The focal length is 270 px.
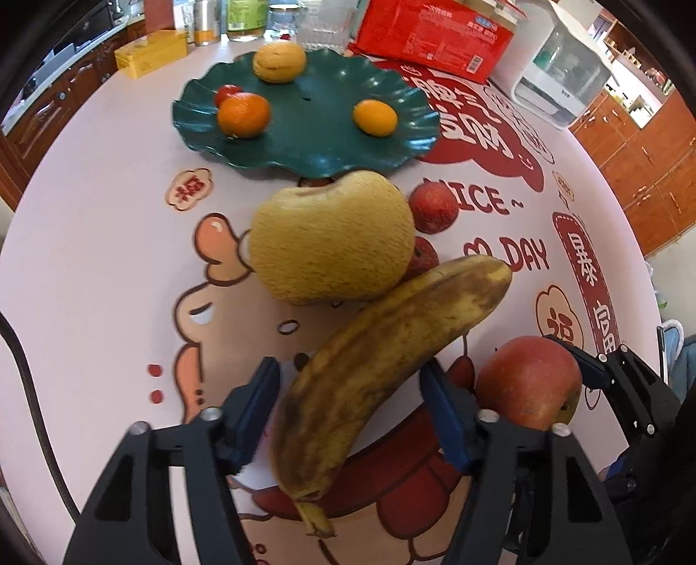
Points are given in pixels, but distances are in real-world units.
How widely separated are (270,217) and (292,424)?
81mm

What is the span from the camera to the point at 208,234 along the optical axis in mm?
146

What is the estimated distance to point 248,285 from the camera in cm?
14.0

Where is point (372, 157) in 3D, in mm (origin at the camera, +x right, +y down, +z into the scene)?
(19, -98, 172)

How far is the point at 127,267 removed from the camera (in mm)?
127

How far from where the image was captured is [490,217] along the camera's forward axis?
202mm

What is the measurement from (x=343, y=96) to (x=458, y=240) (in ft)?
0.60

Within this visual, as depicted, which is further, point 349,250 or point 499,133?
point 499,133

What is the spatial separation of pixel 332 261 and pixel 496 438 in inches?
3.13

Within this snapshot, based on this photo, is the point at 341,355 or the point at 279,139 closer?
the point at 341,355

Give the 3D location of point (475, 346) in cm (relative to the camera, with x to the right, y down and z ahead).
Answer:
(8.3, 3.3, 15.6)

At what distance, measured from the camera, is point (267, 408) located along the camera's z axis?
0.09m

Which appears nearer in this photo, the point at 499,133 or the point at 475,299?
the point at 475,299

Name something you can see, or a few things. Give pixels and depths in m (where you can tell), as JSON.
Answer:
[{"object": "spotted banana", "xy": [383, 365], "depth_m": 0.097}, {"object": "yellow fruit", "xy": [278, 60]}, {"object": "large yellow pear", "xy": [330, 239], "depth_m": 0.090}, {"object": "green scalloped plate", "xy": [304, 144], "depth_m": 0.178}]

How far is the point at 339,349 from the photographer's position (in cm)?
10.2

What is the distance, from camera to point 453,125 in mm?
250

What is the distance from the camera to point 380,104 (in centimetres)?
17.8

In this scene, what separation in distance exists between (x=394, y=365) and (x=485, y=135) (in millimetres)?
325
